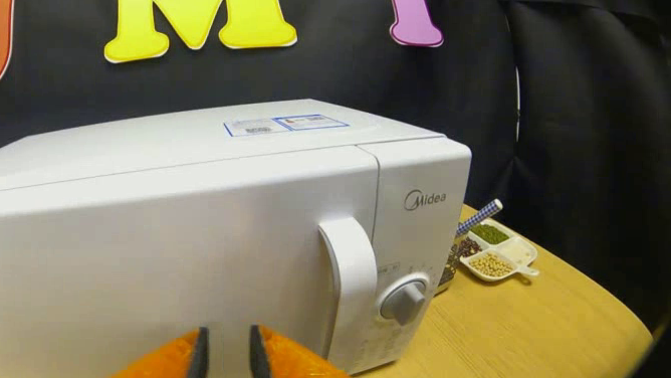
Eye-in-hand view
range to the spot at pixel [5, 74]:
28.3cm
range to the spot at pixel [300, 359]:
11.3cm
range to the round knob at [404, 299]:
20.6cm
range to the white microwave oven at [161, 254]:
12.6cm
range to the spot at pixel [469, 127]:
77.5cm
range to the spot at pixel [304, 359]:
11.3cm
